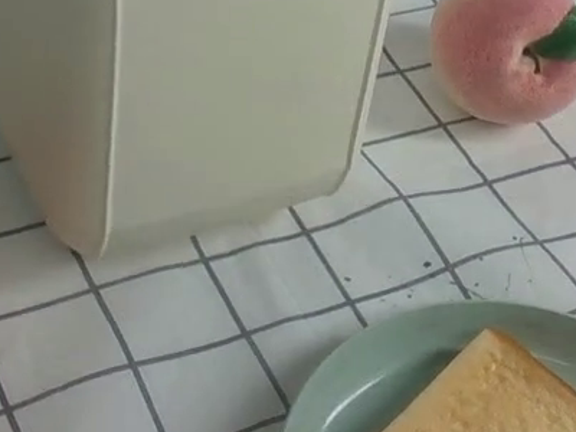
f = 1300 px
Question: So how far away from us is pixel x=29, y=110 in this picture? A rough figure will do.
Answer: 0.49 metres

Question: How far does the camera sit from pixel x=68, y=209? A rough figure will do.
Answer: 0.48 metres

Question: How far is pixel x=385, y=162 from me, looking through this camera? A rough figure will do.
Answer: 0.58 metres

Question: distance from camera to pixel x=66, y=180? A rough figure will do.
Answer: 0.47 metres

Question: depth from camera for pixel x=105, y=111
A rough figure will do.
Answer: 0.44 metres

Question: How much distance separates the camera from pixel x=94, y=333? A rough figure will do.
Answer: 0.49 metres

Question: How far does pixel x=82, y=115 lie from the point of view of this shot? A rough figure will do.
Answer: 0.44 metres

